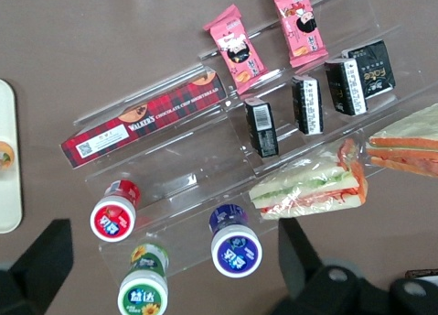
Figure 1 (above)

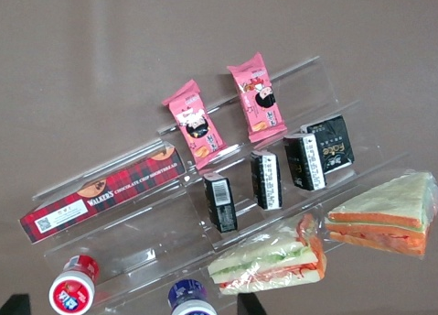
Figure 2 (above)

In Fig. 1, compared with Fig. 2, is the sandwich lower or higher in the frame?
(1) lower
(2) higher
2

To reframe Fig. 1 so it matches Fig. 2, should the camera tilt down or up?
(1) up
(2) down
1

